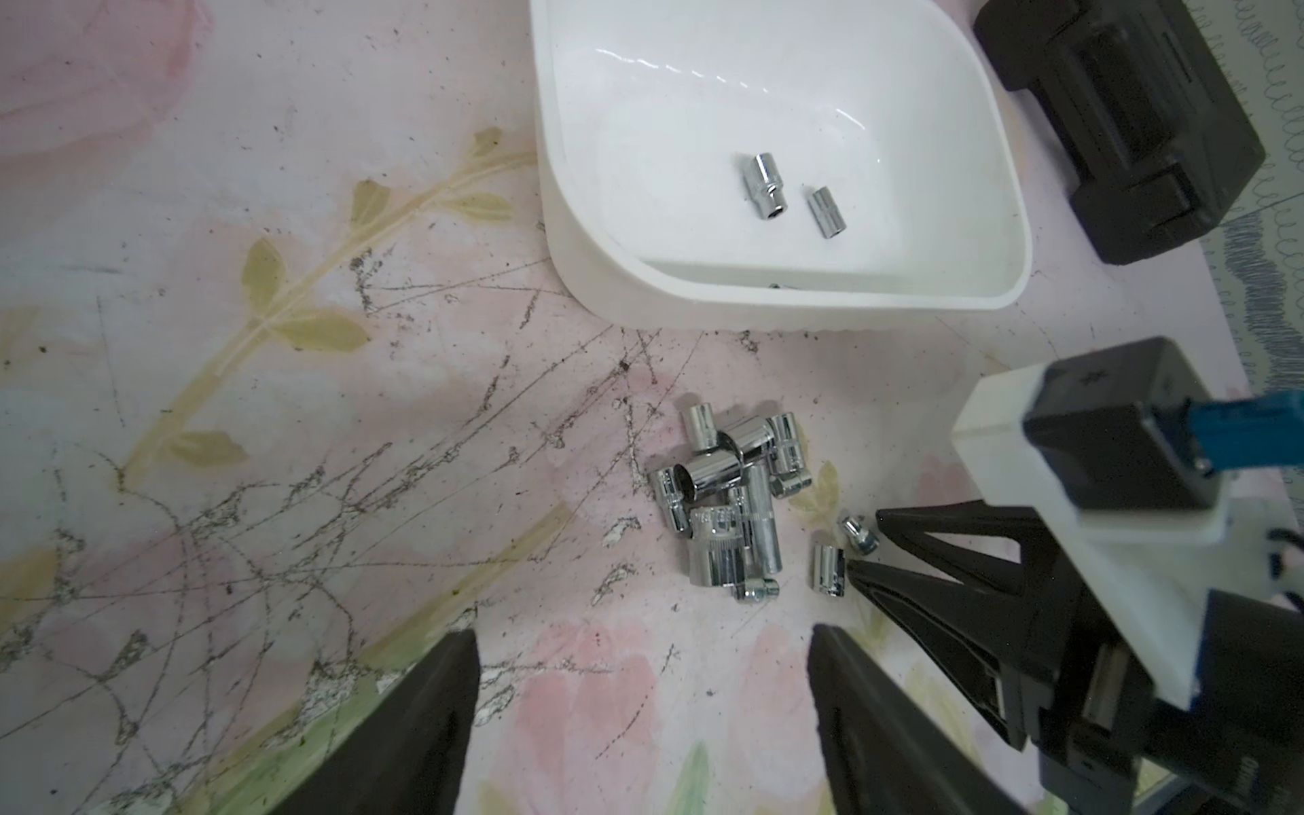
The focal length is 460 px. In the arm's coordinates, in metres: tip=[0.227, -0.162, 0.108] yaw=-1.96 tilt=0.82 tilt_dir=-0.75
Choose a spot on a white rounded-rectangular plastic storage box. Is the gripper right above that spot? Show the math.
White rounded-rectangular plastic storage box: at (676, 86)
Where the gripper would land: (563, 604)
Gap right in the image ≈ 0.047 m
Gap up in the image ≈ 0.239 m
Image right, in the arm's axes = (cos(yaw), sin(yaw)) = (cos(-1.96), sin(-1.96)) = (-0.379, -0.925)
Image up, in the arm's axes = (-sin(yaw), cos(yaw)) = (0.925, -0.379)
Move = gap right × image right + gap up × image up = 0.047 × (-0.379, -0.925) + 0.239 × (0.925, -0.379) = (0.203, -0.134) m
New position = tip + move = (0.227, -0.162) + (0.203, -0.134) = (0.430, -0.296) m
Distance to move = √(0.203² + (-0.134)²) = 0.243 m
Lined up (within 0.02 m)? 0.243 ≥ 0.02, so no
